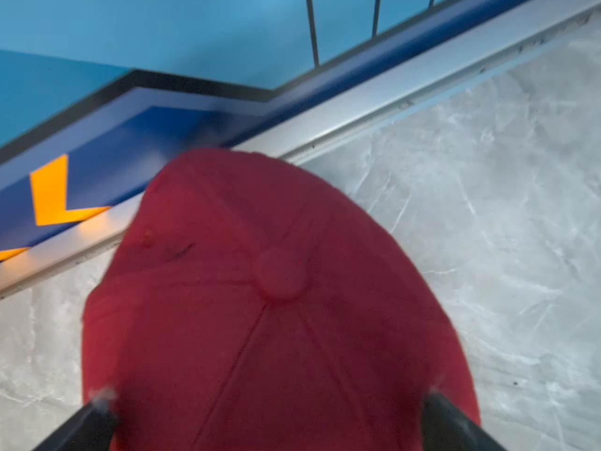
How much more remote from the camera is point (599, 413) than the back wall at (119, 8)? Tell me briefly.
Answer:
Looks like 0.041 meters.
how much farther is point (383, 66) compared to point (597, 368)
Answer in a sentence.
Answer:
It's 0.051 meters deeper.
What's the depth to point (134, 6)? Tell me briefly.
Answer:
Estimated at 0.126 meters.
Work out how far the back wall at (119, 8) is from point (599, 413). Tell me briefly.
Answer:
0.277 meters or so.
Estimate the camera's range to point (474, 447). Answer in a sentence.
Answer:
That's 0.075 meters.
